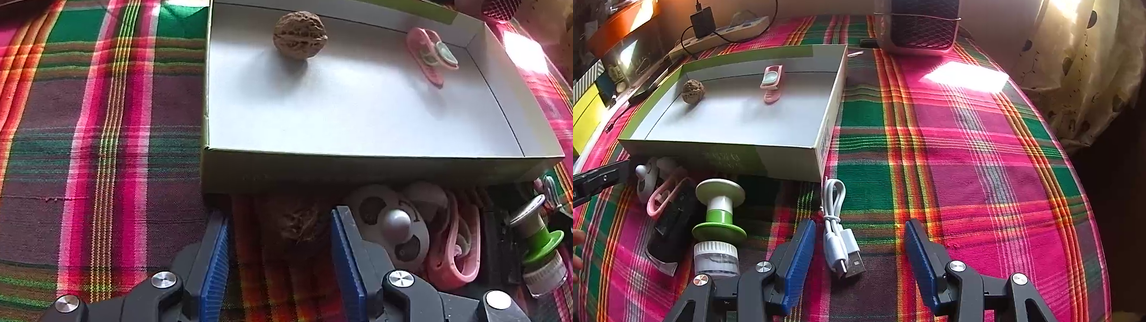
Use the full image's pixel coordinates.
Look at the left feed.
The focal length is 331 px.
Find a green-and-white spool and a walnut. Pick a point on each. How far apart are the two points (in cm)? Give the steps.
Green-and-white spool: pixel (537, 240), depth ≈ 14.0 cm
Walnut: pixel (300, 35), depth ≈ 18.4 cm
Gap across the image ≈ 18.1 cm
Depth gap = 18.4 − 14.0 = 4.4 cm
Total distance = √(gap across the image² + depth gap²) = √(18.1² + 4.4²) = 18.6 cm
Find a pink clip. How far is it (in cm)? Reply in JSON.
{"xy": [431, 55], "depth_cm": 22.6}
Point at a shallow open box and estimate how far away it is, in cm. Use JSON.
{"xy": [388, 162], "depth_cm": 13.1}
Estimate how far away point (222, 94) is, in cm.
17.1
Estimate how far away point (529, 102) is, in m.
0.21
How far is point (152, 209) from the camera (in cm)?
12.9
